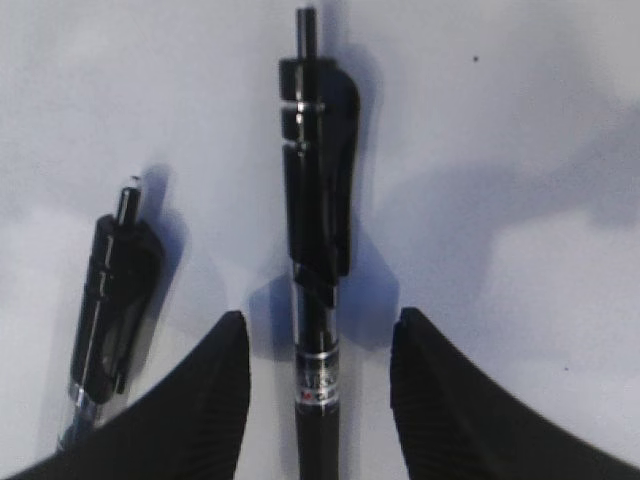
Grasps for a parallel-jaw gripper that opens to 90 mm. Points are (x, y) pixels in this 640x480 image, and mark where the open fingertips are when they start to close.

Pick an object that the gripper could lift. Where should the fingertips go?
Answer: [[41, 302], [189, 343]]

